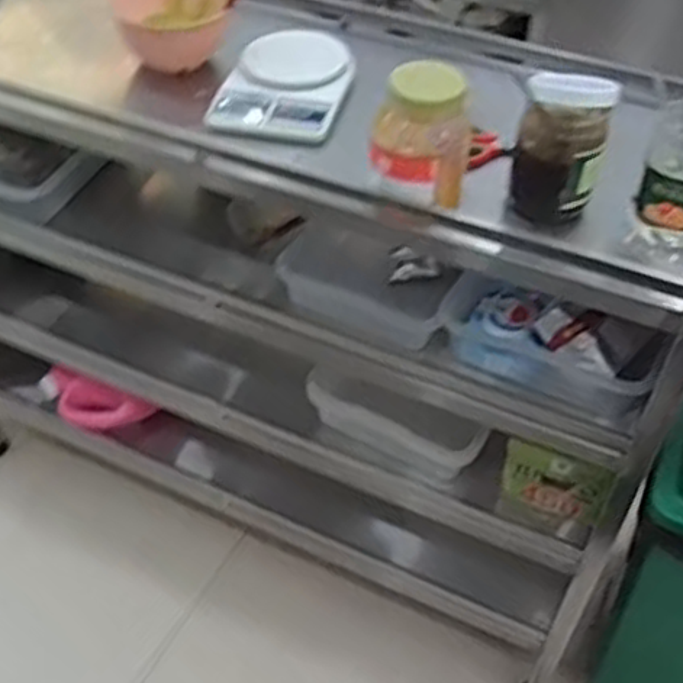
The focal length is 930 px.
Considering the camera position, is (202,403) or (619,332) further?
(202,403)

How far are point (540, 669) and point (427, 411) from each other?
0.59 metres

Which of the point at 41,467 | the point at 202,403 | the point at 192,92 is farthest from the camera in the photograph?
the point at 41,467

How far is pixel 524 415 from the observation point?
1153 mm

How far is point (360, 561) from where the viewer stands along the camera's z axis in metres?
1.51

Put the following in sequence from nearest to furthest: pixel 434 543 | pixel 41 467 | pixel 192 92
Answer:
pixel 192 92 → pixel 434 543 → pixel 41 467

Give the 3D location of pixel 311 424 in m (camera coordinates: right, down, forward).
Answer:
(-0.052, 0.141, 1.564)

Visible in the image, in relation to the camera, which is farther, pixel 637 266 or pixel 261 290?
pixel 261 290

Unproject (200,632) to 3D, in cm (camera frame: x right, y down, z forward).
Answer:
(-24.3, 50.6, 156.3)

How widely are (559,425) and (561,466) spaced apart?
4.91 inches

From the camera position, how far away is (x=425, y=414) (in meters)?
1.24

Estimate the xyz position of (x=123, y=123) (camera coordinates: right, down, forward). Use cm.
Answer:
(-27.2, -27.1, 116.1)

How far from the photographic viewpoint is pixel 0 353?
5.386ft

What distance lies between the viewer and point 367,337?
121.7cm

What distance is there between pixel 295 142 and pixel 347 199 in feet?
0.42

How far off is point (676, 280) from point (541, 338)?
0.25 m

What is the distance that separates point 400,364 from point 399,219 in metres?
0.22

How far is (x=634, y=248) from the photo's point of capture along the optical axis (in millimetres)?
1047

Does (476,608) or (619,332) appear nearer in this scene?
(619,332)

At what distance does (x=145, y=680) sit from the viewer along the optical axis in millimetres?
1532

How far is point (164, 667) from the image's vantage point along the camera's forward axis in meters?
1.54

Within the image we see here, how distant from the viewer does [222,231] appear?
135.2 cm

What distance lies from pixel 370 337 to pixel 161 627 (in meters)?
0.77
